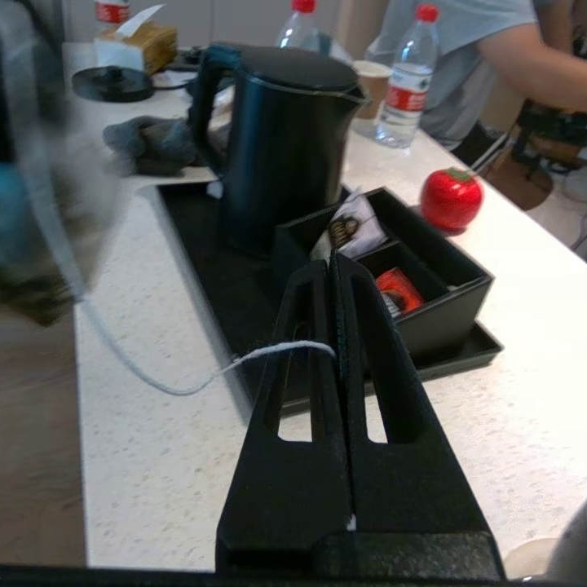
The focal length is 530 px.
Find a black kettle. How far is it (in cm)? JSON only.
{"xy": [297, 88], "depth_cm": 47.8}
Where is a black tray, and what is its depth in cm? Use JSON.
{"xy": [236, 275], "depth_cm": 54.2}
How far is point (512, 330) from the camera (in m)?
0.530
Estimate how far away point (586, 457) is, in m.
0.414
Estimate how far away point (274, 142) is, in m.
0.506
